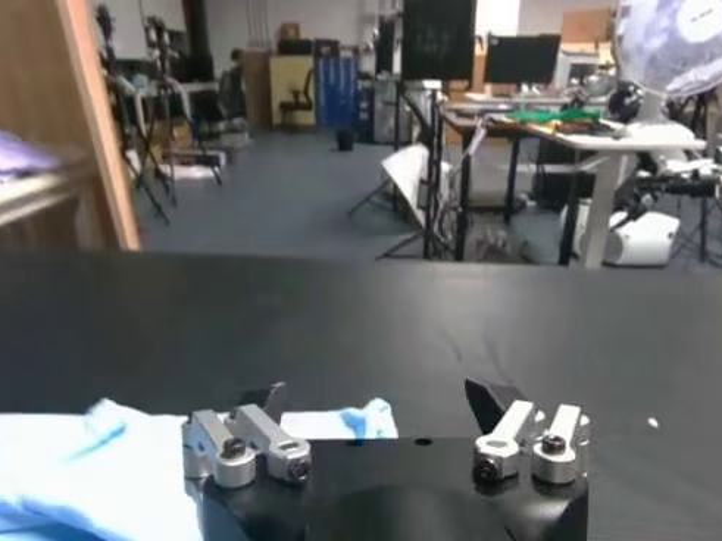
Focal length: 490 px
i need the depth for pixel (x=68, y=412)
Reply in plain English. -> In camera coordinates, pixel (x=68, y=412) has a depth of 31 cm.
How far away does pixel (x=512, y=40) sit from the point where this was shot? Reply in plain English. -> Relative to the camera, pixel (x=512, y=40) sits at a depth of 339 cm.
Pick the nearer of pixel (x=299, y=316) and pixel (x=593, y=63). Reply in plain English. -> The nearer to the camera, of pixel (x=299, y=316) and pixel (x=593, y=63), is pixel (x=299, y=316).
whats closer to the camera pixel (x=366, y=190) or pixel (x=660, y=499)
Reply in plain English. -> Between pixel (x=660, y=499) and pixel (x=366, y=190), the nearer to the camera turns out to be pixel (x=660, y=499).
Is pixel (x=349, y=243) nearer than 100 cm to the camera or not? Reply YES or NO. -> NO
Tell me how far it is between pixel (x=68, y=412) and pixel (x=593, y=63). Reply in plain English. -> In the real scene, pixel (x=68, y=412) and pixel (x=593, y=63) are separated by 563 cm, point to point.
